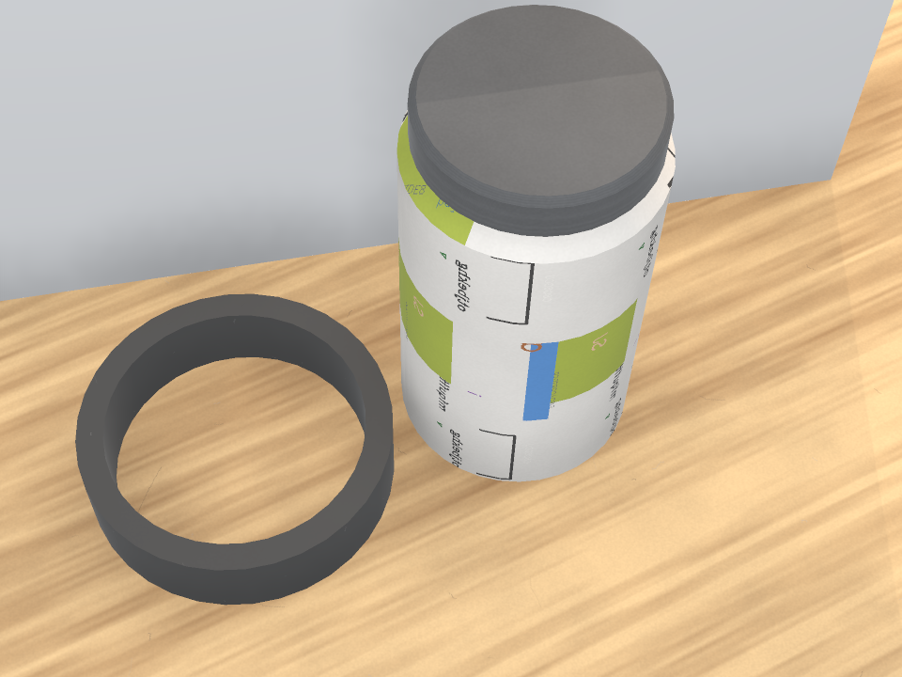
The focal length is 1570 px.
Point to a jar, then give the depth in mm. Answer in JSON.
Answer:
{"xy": [528, 235], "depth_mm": 369}

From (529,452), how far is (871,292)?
139mm

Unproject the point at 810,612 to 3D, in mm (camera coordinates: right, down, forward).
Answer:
(104, 79, 454)

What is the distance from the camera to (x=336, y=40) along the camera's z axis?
1.433ft

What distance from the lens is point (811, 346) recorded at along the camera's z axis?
0.503 m

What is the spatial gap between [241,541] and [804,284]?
201mm

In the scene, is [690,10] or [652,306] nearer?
[690,10]

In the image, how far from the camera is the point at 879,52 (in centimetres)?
57.2

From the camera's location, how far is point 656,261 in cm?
52.0

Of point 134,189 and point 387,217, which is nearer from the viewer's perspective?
point 134,189

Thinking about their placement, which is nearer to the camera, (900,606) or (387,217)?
(900,606)

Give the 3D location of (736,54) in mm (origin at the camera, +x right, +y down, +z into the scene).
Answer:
(86, -86, 474)

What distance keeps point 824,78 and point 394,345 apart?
159 millimetres

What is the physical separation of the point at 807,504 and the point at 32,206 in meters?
0.249

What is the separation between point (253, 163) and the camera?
474 millimetres

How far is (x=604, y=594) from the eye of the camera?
0.456 meters

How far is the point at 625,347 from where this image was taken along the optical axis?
0.430 m

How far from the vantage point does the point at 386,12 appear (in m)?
0.431
